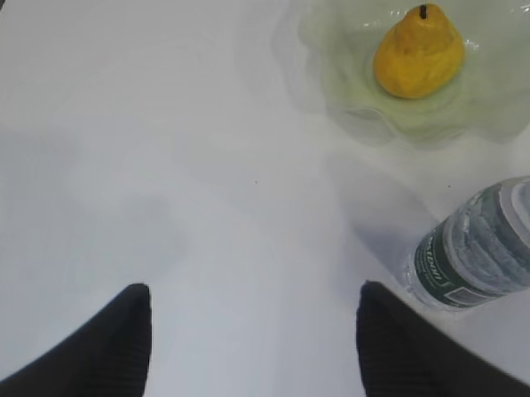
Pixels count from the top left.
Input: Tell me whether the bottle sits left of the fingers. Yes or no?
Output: No.
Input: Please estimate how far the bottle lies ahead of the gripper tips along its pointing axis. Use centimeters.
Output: 12.1 centimeters.
